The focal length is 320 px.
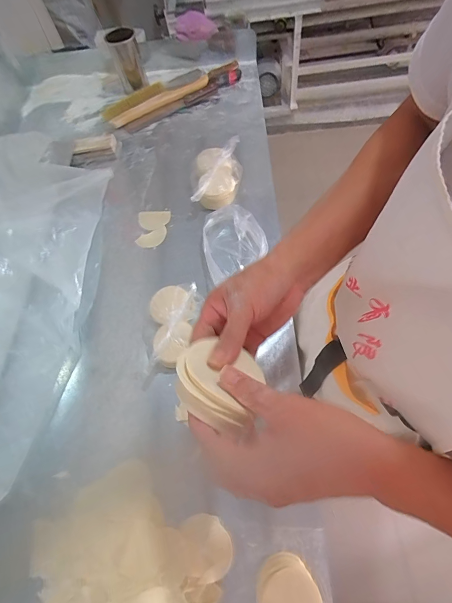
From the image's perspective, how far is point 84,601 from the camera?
0.503 meters

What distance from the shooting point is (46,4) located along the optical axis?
172.6 cm

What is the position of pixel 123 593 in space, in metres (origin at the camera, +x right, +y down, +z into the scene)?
(-0.162, 0.464, 0.501)

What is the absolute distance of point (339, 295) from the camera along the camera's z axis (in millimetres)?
392

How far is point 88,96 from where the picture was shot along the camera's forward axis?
1150mm

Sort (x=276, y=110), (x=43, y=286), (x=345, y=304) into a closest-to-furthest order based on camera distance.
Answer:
(x=345, y=304) < (x=43, y=286) < (x=276, y=110)

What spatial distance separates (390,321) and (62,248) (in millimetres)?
746

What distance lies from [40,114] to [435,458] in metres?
1.395

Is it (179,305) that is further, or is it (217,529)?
(179,305)

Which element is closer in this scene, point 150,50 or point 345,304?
point 345,304

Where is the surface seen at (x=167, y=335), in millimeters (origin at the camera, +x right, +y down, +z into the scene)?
(-119, 70, 653)

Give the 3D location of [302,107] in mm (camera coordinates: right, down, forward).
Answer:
(565, -1425, 2348)

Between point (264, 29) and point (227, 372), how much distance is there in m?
2.241

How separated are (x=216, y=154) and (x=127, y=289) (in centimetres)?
44.3

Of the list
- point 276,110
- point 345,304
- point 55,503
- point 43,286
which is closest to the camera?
point 345,304

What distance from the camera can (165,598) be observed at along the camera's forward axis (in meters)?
0.493

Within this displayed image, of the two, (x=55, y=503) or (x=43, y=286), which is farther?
(x=43, y=286)

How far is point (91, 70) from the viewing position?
1.190 m

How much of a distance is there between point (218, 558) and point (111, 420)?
0.309 m

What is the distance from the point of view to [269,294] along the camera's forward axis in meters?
0.321

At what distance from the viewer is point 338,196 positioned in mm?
359

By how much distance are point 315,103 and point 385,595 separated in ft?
9.211

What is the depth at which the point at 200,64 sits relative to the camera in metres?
1.177
